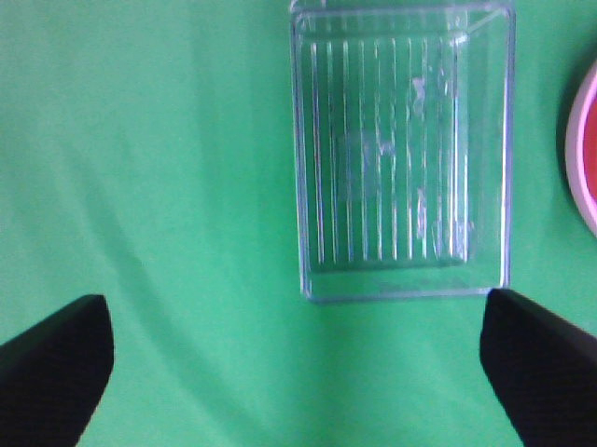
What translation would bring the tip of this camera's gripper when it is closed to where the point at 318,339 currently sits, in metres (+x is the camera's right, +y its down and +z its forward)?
(0.016, 0.071, 0.227)

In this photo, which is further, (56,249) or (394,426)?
(394,426)

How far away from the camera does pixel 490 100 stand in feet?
1.050

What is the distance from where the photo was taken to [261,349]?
1.135ft

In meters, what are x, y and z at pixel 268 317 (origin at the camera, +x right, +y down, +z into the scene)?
(-0.021, 0.085, 0.343)

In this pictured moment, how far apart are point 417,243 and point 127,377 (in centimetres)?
23.6

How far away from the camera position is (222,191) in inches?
12.96

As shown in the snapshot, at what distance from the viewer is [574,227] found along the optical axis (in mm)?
347

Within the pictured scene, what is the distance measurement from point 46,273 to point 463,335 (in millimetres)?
310

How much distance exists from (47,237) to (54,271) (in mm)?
25

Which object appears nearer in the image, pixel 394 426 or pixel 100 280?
pixel 100 280

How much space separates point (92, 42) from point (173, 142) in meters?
0.083

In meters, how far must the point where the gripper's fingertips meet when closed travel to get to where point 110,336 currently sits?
0.047

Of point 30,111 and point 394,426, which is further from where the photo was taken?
point 394,426

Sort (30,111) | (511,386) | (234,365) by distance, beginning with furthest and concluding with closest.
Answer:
1. (234,365)
2. (30,111)
3. (511,386)

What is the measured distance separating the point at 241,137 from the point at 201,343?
0.155 metres

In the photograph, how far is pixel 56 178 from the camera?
32.1 centimetres

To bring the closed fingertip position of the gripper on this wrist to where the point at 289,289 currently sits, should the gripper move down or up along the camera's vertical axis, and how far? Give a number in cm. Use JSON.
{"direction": "down", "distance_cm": 3.2}

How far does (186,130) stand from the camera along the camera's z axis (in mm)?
322

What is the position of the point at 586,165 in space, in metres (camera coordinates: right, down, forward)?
(0.202, -0.026, 0.325)

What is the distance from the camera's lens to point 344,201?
33.5 centimetres

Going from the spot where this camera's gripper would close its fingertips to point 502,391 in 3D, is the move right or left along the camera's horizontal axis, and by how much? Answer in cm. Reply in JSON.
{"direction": "right", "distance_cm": 5.0}

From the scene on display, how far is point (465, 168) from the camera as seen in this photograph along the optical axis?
13.20 inches

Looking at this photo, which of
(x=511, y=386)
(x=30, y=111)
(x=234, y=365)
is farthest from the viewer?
(x=234, y=365)

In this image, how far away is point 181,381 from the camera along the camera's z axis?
1.131 feet

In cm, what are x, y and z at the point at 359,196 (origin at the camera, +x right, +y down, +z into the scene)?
(4.6, -0.5, 33.5)

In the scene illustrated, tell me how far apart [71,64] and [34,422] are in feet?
0.924
